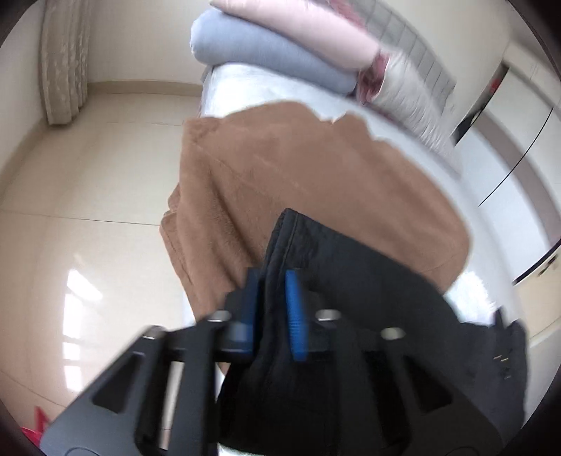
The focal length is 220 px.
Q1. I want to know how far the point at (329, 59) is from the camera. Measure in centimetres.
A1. 55.1 centimetres.

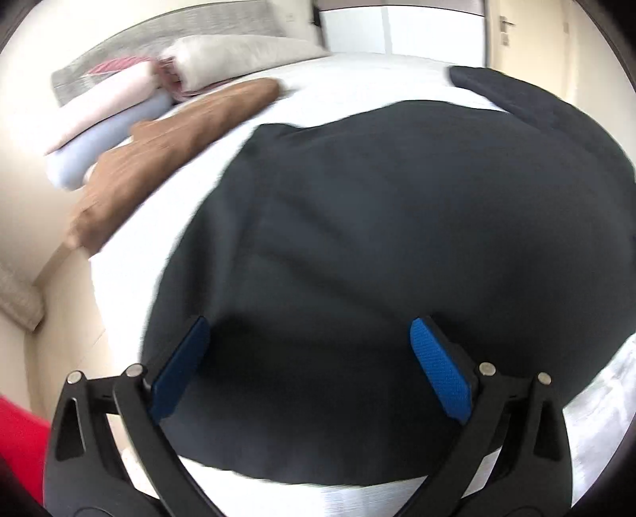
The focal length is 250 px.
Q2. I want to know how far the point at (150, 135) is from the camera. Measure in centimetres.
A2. 40.8 centimetres.

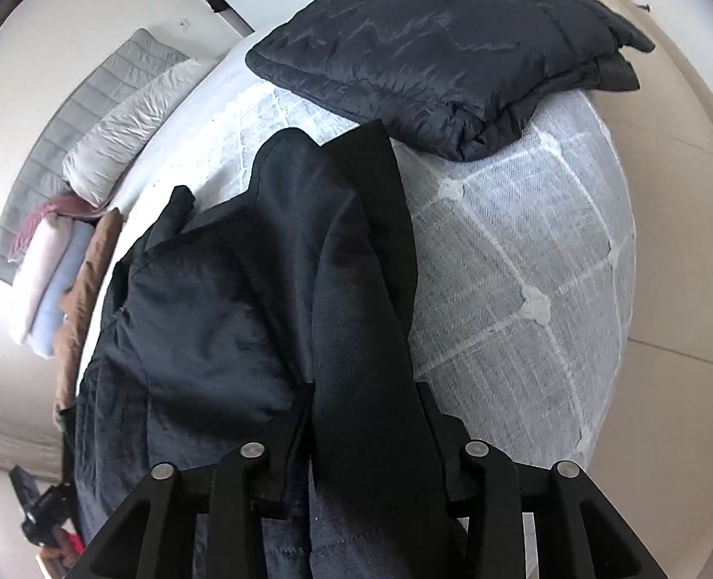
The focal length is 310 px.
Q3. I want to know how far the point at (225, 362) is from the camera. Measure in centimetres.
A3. 14.7 centimetres.

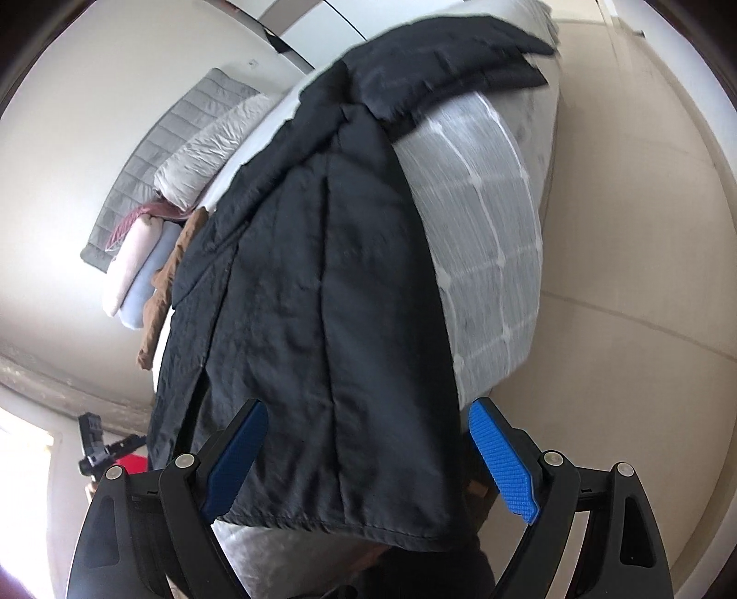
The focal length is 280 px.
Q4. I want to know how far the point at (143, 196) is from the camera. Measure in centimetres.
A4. 134.0 centimetres.

